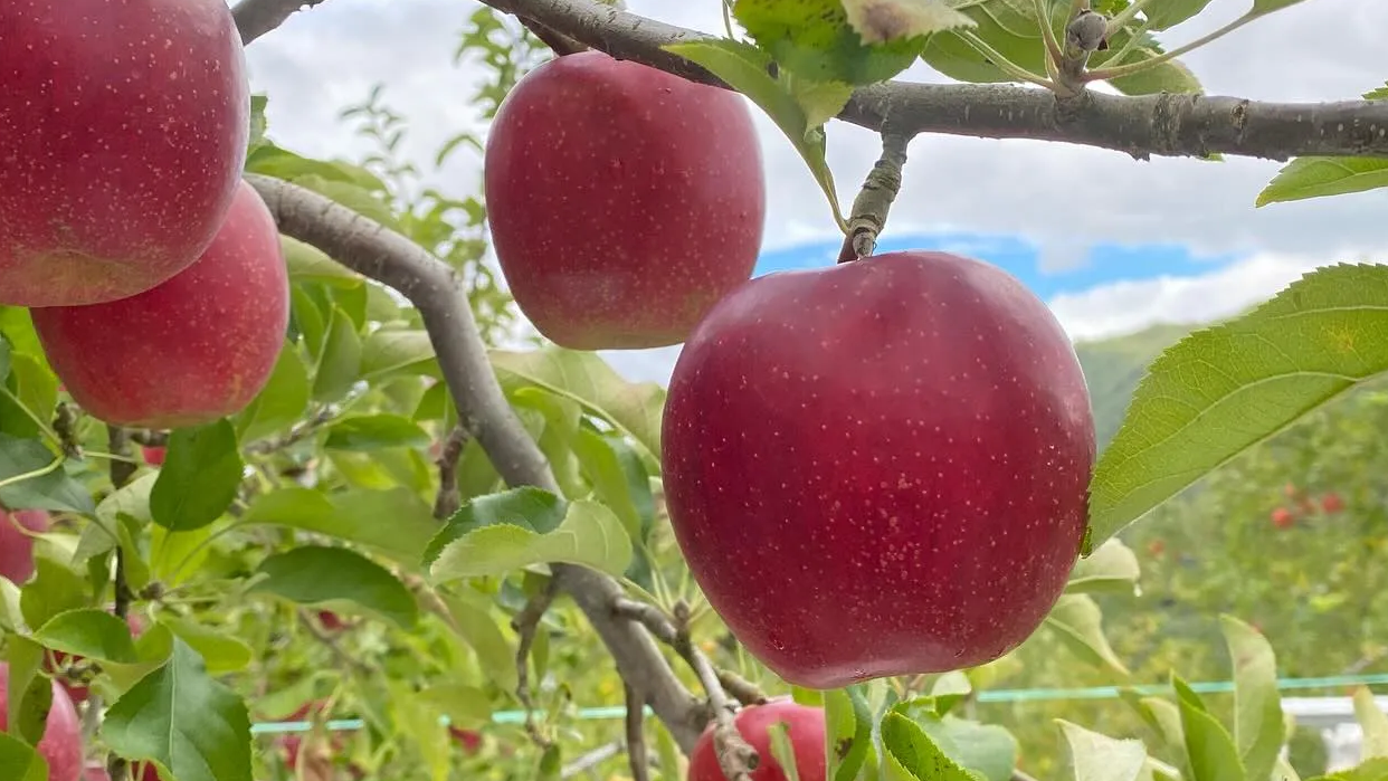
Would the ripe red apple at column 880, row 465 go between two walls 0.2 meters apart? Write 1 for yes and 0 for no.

1

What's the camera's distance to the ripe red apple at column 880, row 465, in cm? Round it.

37 centimeters.

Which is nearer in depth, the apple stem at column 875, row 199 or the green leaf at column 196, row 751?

The apple stem.

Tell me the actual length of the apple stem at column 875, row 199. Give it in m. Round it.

0.03 meters.

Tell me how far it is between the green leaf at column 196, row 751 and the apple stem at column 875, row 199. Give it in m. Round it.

0.22 meters.

